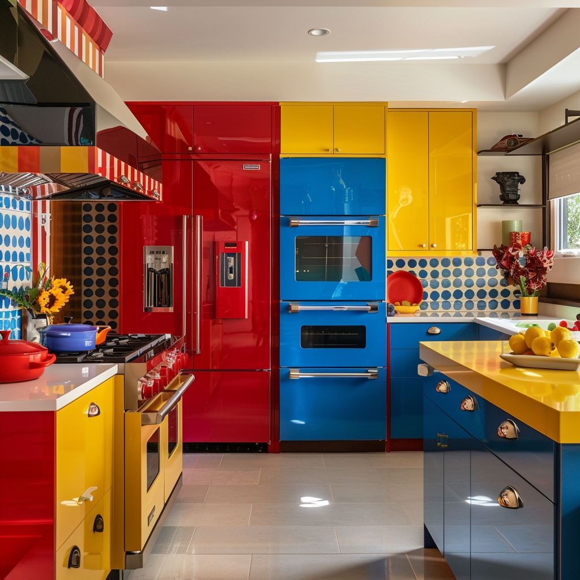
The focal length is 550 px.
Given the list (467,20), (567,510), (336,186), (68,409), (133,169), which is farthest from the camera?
(336,186)

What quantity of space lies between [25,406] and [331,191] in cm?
268

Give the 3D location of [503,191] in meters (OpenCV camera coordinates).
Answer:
(1.62, -0.75, 4.20)

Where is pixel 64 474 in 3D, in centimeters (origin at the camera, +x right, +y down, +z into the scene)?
(-66, 54, 161)

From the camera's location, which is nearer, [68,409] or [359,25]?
[68,409]

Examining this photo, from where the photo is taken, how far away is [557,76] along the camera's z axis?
344 cm

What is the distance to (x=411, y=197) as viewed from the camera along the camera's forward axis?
4.06 metres

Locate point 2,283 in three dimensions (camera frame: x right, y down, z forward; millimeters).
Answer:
(-1263, -29, 2426)

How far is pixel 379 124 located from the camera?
150 inches

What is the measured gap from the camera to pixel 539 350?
70.4 inches

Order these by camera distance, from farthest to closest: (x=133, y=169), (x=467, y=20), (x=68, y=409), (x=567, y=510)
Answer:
(x=467, y=20), (x=133, y=169), (x=68, y=409), (x=567, y=510)

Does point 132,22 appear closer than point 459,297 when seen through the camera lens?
Yes

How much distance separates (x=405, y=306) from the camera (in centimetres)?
412

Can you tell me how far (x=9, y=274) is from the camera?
2.50 m

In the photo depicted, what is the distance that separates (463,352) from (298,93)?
2364mm

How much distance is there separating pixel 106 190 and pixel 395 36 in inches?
77.6

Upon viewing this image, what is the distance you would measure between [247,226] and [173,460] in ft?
5.48

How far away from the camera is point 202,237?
3.77 meters

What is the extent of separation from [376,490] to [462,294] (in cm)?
191

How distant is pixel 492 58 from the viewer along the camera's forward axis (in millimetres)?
3729

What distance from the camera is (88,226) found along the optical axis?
13.0 feet

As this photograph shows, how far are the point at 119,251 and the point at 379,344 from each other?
1.90 metres

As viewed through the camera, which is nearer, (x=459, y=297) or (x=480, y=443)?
(x=480, y=443)
